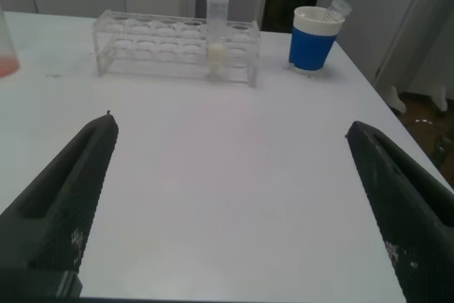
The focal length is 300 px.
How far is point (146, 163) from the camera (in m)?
0.319
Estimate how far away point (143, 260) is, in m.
0.236
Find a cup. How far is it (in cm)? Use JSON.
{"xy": [314, 31], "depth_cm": 45.5}
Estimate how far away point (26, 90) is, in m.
0.413
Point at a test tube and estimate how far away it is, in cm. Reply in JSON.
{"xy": [338, 10], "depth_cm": 46.7}
